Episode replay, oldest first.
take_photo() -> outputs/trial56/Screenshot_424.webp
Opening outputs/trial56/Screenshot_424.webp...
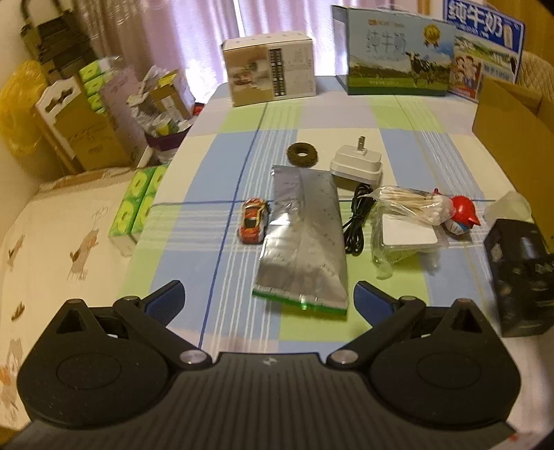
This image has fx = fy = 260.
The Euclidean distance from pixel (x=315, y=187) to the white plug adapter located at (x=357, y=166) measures 6.8 centimeters.
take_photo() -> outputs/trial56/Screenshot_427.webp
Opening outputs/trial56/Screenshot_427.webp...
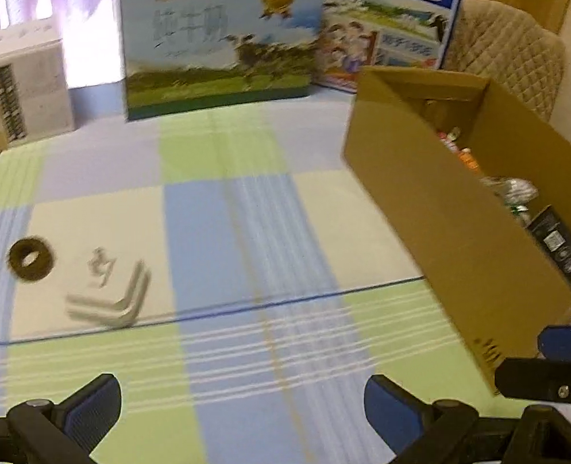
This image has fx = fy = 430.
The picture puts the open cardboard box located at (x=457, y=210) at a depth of 34.7 centimeters.
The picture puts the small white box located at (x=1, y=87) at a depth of 41.0 centimeters.
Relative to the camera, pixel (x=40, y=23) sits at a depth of 46.2 centimeters.
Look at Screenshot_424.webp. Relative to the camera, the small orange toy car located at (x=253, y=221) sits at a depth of 28.6 centimeters.
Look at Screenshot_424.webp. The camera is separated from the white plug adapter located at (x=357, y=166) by 29.8 centimeters.
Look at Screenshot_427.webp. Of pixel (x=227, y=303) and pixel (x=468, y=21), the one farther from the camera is pixel (x=468, y=21).
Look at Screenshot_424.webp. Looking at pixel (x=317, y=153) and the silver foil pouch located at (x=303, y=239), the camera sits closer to the silver foil pouch located at (x=303, y=239).
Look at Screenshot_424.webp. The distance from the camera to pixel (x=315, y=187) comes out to 27.6 centimeters.
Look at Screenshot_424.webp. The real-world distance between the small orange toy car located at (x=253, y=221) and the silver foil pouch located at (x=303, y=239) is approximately 7.7 centimeters.
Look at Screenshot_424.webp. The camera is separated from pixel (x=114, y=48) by 116.7 centimeters.
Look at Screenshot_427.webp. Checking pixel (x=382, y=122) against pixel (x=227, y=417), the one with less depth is pixel (x=227, y=417).
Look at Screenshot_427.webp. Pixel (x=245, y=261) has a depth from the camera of 39.4 centimeters.
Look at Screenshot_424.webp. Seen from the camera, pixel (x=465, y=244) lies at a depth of 24.3 centimeters.
